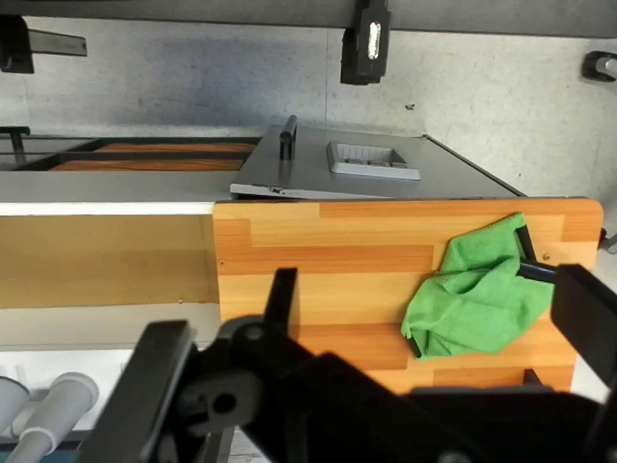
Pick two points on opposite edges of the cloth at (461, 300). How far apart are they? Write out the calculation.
Actual size ≈ 13.5 cm
Edge pixels: (401, 326), (520, 276)
Apparent size = √((520 − 401)² + (326 − 276)²) = 129 px
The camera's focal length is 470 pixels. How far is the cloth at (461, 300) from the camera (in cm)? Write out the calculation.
Depth = focal length × actual size ÷ apparent size = 470 × 13.5 ÷ 129 = 49.2 cm
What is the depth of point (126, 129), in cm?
99.1
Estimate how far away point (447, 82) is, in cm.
102.1
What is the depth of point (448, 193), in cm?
51.9
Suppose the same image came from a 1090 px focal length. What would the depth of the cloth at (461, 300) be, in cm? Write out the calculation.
Depth = focal length × actual size ÷ apparent size = 1090 × 13.5 ÷ 129 = 114.1 cm
